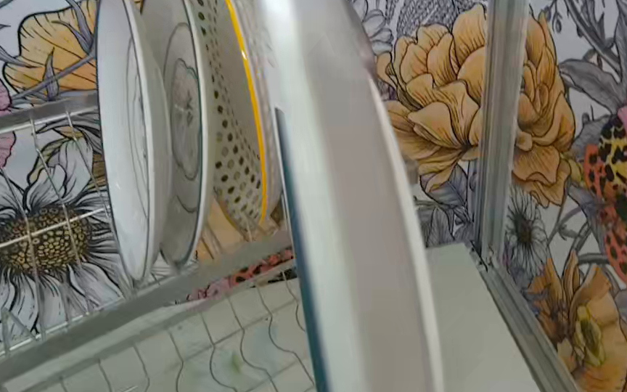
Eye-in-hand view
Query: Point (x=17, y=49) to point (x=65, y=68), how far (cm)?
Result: 4.0 cm
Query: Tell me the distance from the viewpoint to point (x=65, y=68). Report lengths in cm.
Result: 56.4 cm
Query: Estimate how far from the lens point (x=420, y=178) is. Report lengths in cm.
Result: 69.0 cm
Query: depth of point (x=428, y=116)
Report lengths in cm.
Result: 63.8 cm
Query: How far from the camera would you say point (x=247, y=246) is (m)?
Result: 0.280 m
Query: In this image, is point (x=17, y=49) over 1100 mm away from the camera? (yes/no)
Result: no
